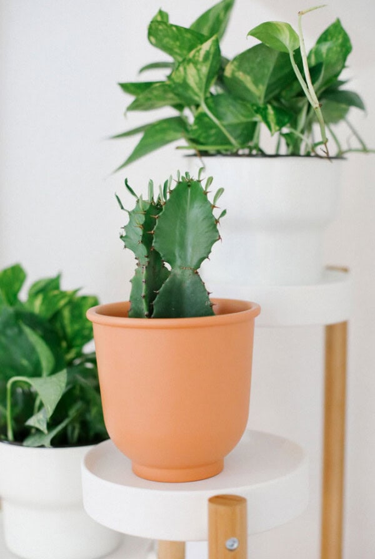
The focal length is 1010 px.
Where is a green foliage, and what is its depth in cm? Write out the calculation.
Pixel: (172, 246)
Edges: (163, 317), (187, 173)
Apparent span = √((187 − 163)² + (317 − 173)²) = 146 px
Real span ≈ 13.2 cm
Depth = focal length × real span ÷ apparent span = 1010 × 13.2 ÷ 146 = 91.3 cm
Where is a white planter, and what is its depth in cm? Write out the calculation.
Pixel: (270, 217)
Edges: (248, 283), (292, 157)
Apparent span = √((292 − 248)² + (283 − 157)²) = 133 px
Real span ≈ 14.5 cm
Depth = focal length × real span ÷ apparent span = 1010 × 14.5 ÷ 133 = 110.1 cm
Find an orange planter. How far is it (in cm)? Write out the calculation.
Pixel: (175, 387)
Edges: (175, 318), (175, 480)
Apparent span = 480 − 318 = 162 px
Real span ≈ 14.5 cm
Depth = focal length × real span ÷ apparent span = 1010 × 14.5 ÷ 162 = 90.4 cm
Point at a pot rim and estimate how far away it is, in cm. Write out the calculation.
Pixel: (172, 323)
Edges: (89, 318), (259, 313)
Apparent span = √((259 − 89)² + (318 − 313)²) = 170 px
Real span ≈ 15.1 cm
Depth = focal length × real span ÷ apparent span = 1010 × 15.1 ÷ 170 = 89.7 cm
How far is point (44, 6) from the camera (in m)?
1.475
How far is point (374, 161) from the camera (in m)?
1.423
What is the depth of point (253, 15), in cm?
137.9
